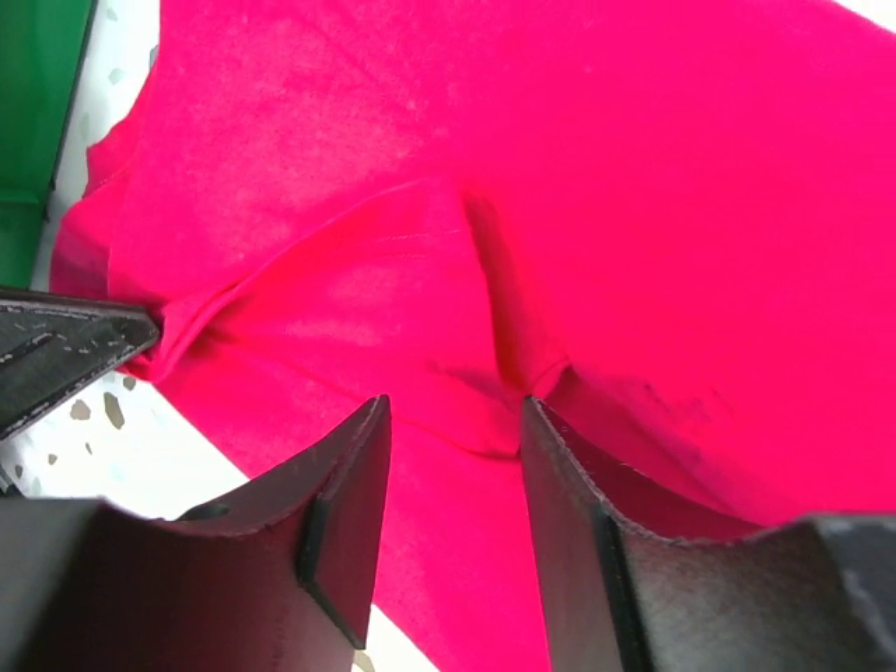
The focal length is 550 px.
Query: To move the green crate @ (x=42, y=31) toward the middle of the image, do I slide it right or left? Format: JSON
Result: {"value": "right"}
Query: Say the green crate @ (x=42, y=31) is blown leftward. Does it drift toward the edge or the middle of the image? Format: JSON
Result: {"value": "the edge"}
